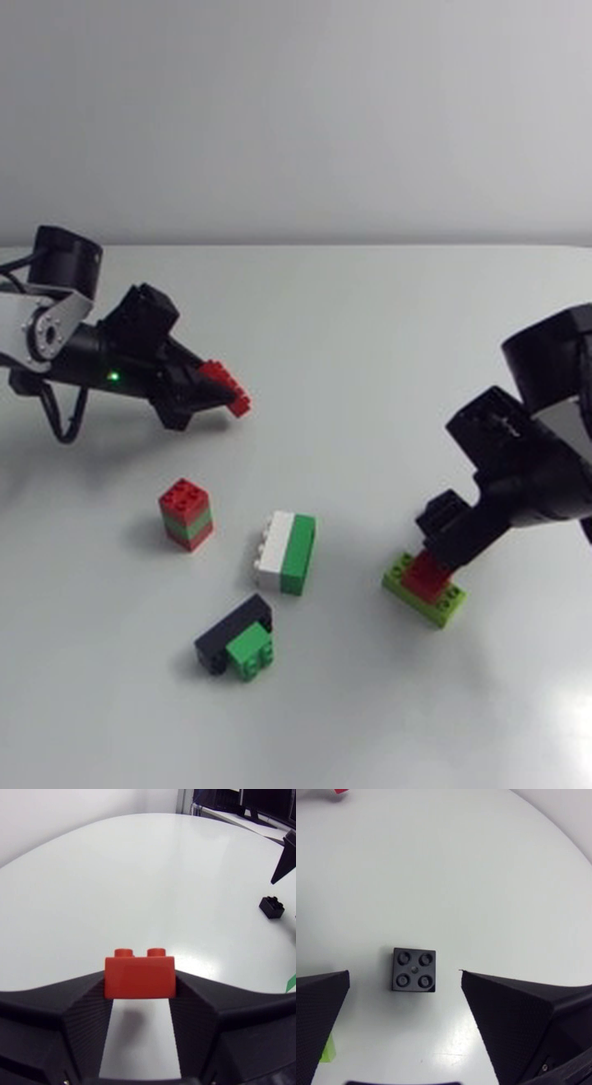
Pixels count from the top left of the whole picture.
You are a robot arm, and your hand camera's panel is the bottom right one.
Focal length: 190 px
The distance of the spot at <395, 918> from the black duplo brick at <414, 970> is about 2in.
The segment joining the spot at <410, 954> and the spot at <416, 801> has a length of 9in.
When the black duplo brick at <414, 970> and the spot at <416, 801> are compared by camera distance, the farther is the spot at <416, 801>.
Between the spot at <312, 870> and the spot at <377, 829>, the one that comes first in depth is the spot at <312, 870>.
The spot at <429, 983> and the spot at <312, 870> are 6in apart.
